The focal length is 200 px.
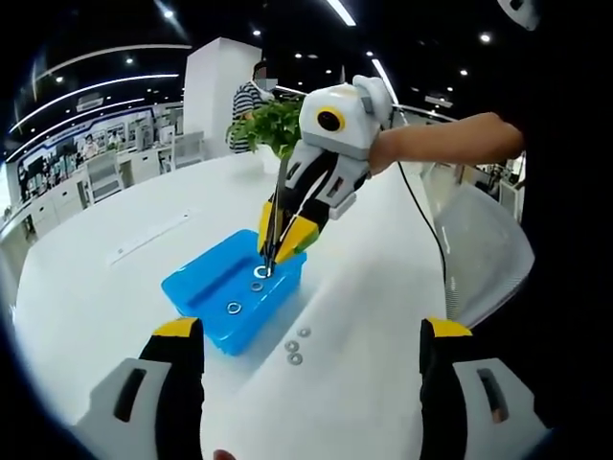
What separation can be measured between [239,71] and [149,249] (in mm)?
3569

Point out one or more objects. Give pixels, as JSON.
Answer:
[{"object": "small metal ring washer", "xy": [263, 272]}]

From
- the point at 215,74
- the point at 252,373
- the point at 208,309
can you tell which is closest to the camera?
the point at 252,373

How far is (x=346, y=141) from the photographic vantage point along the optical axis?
177mm

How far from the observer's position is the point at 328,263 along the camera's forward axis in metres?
0.346

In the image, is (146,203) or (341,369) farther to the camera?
(146,203)

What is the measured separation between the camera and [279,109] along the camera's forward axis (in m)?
0.675

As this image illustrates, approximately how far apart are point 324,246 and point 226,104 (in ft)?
10.779

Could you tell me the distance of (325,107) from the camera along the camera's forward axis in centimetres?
15.2

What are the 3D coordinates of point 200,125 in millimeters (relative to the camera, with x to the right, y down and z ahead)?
(-1785, -1705, 2612)

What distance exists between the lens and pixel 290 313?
0.810 feet

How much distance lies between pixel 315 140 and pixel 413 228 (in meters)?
0.402

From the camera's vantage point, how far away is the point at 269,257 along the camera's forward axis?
0.181 meters

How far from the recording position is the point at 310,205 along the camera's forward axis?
0.601 feet

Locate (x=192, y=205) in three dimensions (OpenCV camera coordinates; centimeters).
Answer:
(-33.7, -7.0, 50.7)

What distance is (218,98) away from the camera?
2.424 metres

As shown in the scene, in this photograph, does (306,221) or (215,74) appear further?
(215,74)

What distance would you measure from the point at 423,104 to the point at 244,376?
6205mm
